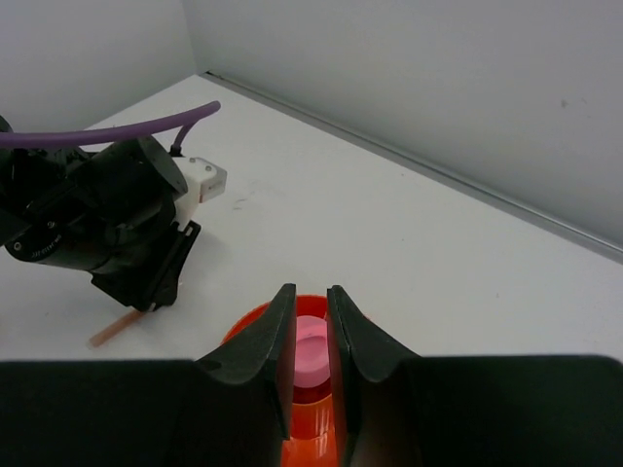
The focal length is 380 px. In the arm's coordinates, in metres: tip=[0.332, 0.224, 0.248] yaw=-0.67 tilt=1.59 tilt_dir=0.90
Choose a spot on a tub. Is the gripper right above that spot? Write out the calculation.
Tub: at (312, 420)
Going straight down, the gripper lands at: (315, 445)
Error right in the picture ≈ -0.002 m
Error up in the picture ≈ 0.009 m
Picture right, in the arm's axes = (cos(yaw), sin(yaw)) = (cos(-0.67), sin(-0.67)) = (0.784, -0.621)
Picture up, in the arm's axes = (-sin(yaw), cos(yaw)) = (0.621, 0.784)
Move = error right × picture right + error up × picture up = -0.002 × (0.784, -0.621) + 0.009 × (0.621, 0.784) = (0.004, 0.008) m
New position = tip + move = (0.332, 0.224) + (0.004, 0.008) = (0.336, 0.232) m
Distance to move = √(0.004² + 0.008²) = 0.009 m
Lined up (within 0.02 m)? 0.009 < 0.02, so yes
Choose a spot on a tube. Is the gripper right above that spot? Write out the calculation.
Tube: at (311, 342)
Going straight down, the gripper lands at: (315, 445)
Error right in the picture ≈ -0.001 m
Error up in the picture ≈ 0.034 m
Picture right, in the arm's axes = (cos(yaw), sin(yaw)) = (cos(-0.67), sin(-0.67)) = (0.784, -0.621)
Picture up, in the arm's axes = (-sin(yaw), cos(yaw)) = (0.621, 0.784)
Move = error right × picture right + error up × picture up = -0.001 × (0.784, -0.621) + 0.034 × (0.621, 0.784) = (0.020, 0.027) m
New position = tip + move = (0.332, 0.224) + (0.020, 0.027) = (0.352, 0.251) m
Distance to move = √(0.020² + 0.027²) = 0.034 m
Lined up (within 0.02 m)? 0.034 ≥ 0.02, so no
